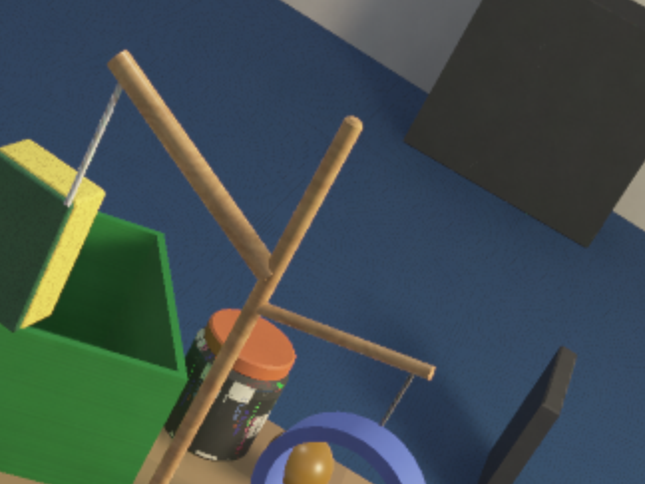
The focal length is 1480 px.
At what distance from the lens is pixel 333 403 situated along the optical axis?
2.59m

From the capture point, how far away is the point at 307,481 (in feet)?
3.79

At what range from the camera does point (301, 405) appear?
8.302ft

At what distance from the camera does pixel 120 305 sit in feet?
4.00

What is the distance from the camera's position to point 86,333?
48.30 inches

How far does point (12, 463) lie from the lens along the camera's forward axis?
1.04 meters

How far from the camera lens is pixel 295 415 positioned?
98.19 inches

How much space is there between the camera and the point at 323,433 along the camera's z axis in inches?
29.92
